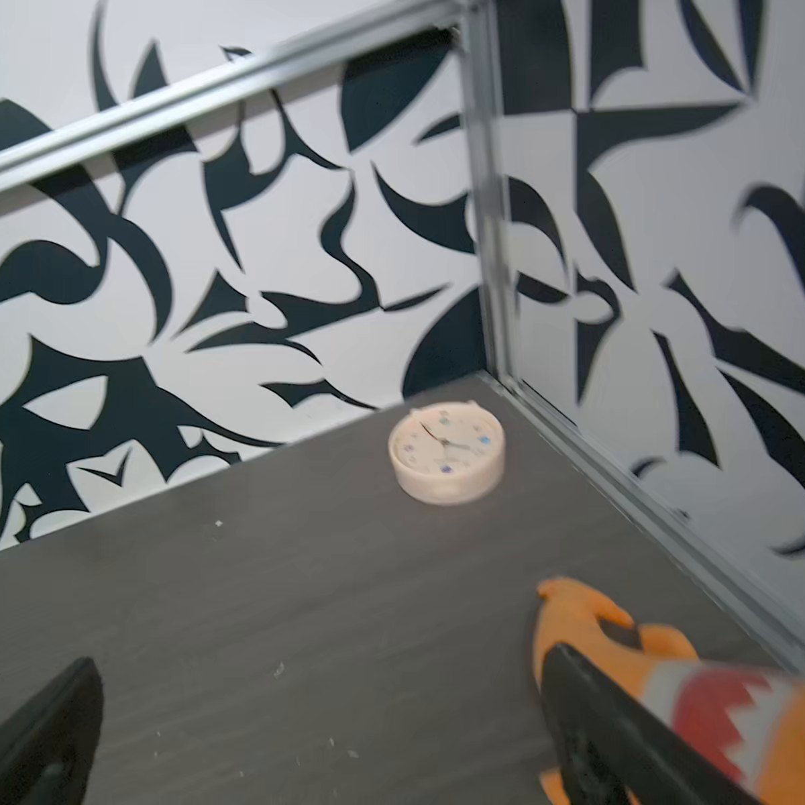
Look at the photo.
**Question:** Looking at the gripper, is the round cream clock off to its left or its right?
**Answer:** right

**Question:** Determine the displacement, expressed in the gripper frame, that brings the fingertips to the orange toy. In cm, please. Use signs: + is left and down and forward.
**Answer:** -19.6, 12.0, 5.6

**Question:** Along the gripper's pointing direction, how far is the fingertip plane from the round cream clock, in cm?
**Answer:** 35.7

